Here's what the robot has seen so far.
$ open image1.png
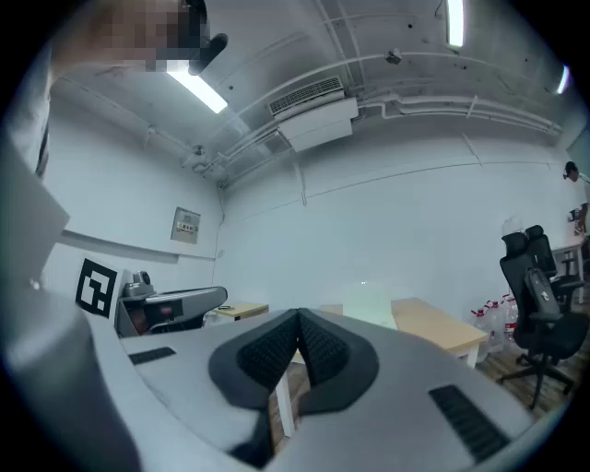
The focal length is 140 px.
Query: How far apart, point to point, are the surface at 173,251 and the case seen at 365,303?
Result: Roughly 259 cm
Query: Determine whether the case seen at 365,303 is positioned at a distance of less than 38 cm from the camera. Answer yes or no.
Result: No
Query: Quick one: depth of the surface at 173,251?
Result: Roughly 176 cm
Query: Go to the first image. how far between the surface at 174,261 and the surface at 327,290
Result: Roughly 235 cm
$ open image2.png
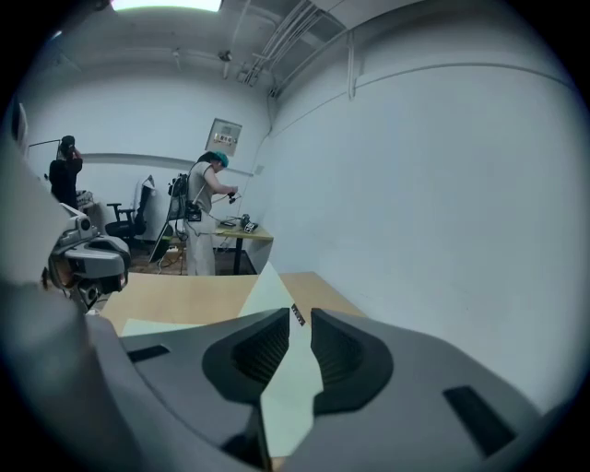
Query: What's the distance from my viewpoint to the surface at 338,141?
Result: Roughly 85 cm
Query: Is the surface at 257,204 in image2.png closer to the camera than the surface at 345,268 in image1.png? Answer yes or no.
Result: No
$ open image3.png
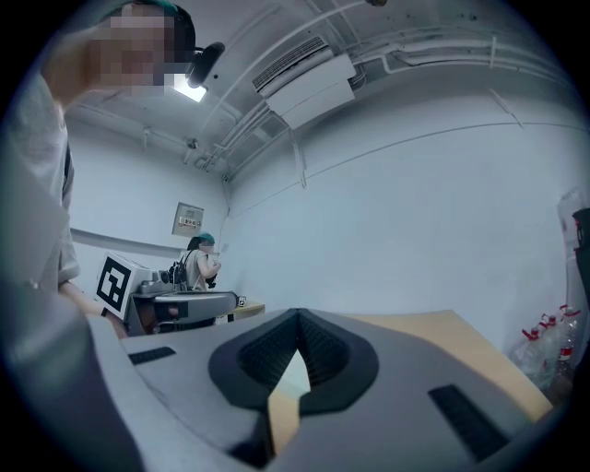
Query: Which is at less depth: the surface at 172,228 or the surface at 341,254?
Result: The surface at 341,254
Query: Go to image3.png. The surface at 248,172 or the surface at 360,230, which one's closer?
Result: The surface at 360,230
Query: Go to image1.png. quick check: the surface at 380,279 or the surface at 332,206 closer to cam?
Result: The surface at 380,279
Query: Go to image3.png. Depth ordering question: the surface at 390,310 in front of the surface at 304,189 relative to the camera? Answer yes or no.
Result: Yes
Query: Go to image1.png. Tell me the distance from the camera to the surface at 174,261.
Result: Roughly 179 cm
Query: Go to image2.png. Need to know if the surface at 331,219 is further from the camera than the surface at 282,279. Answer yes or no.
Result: Yes
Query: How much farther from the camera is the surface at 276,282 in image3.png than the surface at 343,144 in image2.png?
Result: 76 cm
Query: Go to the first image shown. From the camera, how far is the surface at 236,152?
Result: Roughly 204 cm
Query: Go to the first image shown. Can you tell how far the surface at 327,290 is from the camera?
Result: Roughly 155 cm
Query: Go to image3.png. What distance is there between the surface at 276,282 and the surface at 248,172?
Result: Roughly 212 cm
